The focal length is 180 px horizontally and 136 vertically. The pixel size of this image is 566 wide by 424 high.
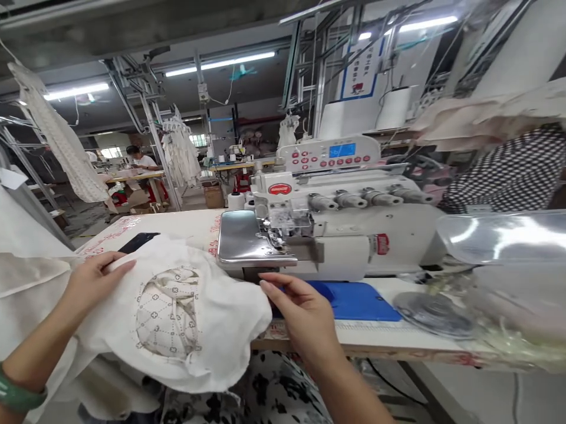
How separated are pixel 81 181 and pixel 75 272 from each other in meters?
1.18

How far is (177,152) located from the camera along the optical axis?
2.18 metres

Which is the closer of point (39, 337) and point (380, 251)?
point (39, 337)

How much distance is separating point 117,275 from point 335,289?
34.7cm

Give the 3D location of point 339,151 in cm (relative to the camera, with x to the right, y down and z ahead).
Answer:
(8.6, -13.8, 38.4)

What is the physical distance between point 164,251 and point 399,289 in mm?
375

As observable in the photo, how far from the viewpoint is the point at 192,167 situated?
224.9 centimetres

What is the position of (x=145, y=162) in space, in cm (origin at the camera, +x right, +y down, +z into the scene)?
(-199.1, -103.8, 226.2)

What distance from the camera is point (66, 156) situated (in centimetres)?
67.2

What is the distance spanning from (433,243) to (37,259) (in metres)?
0.61

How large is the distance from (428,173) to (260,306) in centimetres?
35.7

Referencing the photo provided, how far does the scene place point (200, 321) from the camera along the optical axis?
8.90 inches

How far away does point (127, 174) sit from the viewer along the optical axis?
5.682 feet

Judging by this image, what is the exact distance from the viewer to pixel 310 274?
0.35 metres

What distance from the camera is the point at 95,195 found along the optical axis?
829mm

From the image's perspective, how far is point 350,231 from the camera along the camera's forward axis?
1.159 feet

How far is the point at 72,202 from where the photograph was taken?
2570 mm

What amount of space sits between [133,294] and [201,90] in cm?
240.7

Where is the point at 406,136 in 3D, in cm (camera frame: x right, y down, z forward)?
(26.6, -24.1, 59.6)
